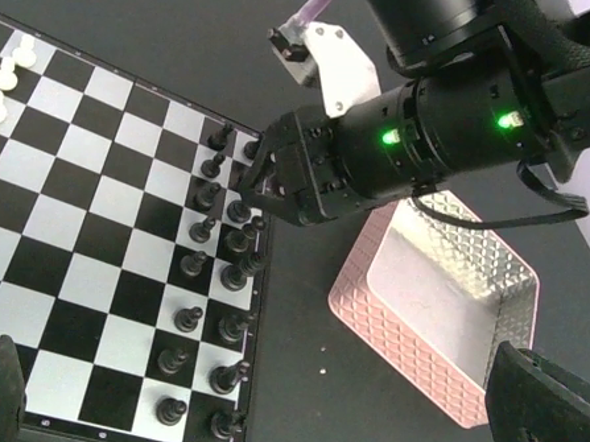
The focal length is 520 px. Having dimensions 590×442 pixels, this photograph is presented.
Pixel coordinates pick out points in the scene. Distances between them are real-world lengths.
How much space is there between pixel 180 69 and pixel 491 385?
16.70 inches

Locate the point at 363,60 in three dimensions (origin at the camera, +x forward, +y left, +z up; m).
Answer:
(0.323, -0.043, 0.101)

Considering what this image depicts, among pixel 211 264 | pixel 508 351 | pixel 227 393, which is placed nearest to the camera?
pixel 508 351

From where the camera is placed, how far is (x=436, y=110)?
25.0 cm

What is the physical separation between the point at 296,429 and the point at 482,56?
271 mm

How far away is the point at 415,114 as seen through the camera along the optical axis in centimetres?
26.2

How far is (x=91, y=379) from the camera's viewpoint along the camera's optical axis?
29.3cm

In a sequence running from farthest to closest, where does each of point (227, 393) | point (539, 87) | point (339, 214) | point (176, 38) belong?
1. point (176, 38)
2. point (227, 393)
3. point (339, 214)
4. point (539, 87)

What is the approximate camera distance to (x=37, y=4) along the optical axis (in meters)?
0.405

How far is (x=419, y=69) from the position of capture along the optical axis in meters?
0.245

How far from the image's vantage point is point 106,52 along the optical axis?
423mm

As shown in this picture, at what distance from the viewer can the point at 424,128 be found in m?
0.256

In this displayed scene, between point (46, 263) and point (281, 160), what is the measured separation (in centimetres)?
15.6

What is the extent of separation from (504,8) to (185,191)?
0.823 feet

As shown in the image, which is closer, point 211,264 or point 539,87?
point 539,87

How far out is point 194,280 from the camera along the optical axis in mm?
358

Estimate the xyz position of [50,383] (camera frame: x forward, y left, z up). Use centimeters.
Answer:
(28.0, 13.6, -9.0)

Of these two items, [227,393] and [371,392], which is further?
[371,392]

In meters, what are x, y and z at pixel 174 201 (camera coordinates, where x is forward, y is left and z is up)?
(0.377, 0.089, 0.015)

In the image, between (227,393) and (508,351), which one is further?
(227,393)

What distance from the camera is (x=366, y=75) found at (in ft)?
1.048

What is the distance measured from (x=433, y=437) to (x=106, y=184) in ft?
1.071

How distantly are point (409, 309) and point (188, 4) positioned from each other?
36.8cm
